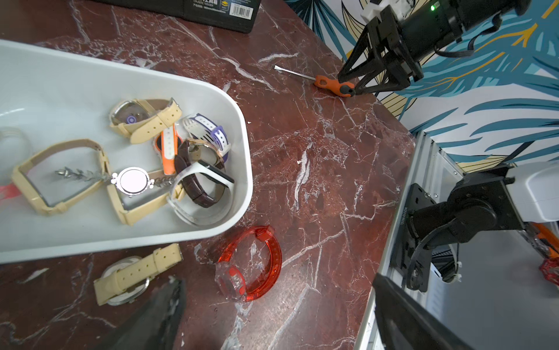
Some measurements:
tcp to the red watch seen at (230, 280) along the approach axis, how far
A. 6cm
B. 4cm
=> A
tcp to the beige watch seen at (160, 117) along the approach axis, how far
A. 14cm
B. 34cm
C. 22cm
=> A
Could you tell me how far to the left or right the red watch seen at (230, 280) is from the fingers?
A. 5cm left
B. 5cm right
=> A
In end-effector terms, how much left/right and up/down until the tool tip points at the beige watch seen at (160, 117)?
A. 12cm right, then 5cm down
B. 12cm right, then 5cm up
C. 12cm left, then 5cm down
D. 12cm left, then 5cm up
=> D
